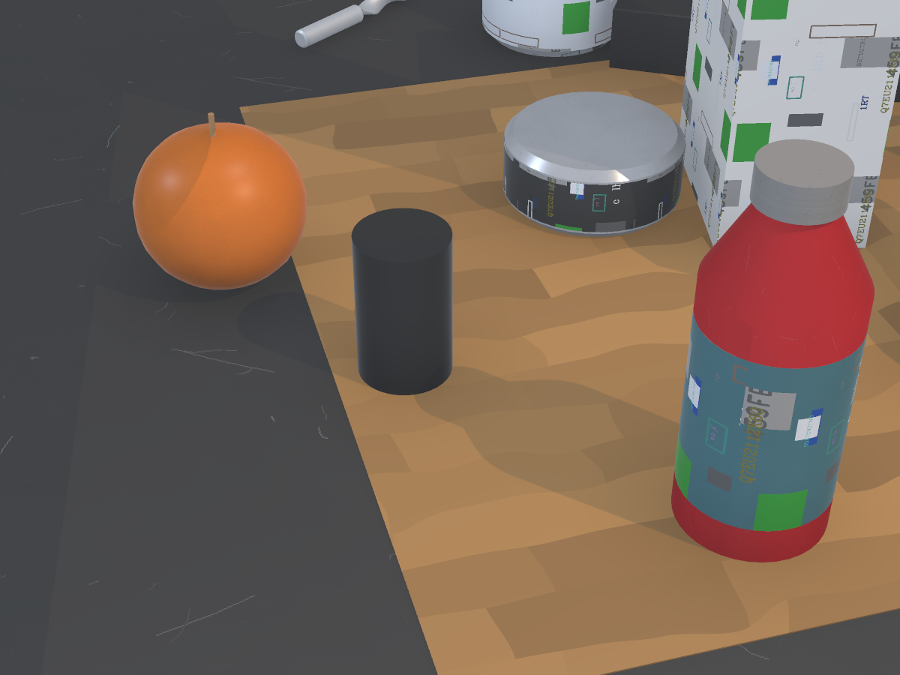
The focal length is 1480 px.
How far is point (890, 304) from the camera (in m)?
0.637
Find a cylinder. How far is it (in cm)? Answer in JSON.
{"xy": [403, 300], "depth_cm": 56.0}
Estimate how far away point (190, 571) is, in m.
0.510
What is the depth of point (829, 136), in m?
0.637
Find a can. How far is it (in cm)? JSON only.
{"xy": [593, 163], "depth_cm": 66.6}
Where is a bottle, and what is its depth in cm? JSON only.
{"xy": [773, 361], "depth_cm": 46.2}
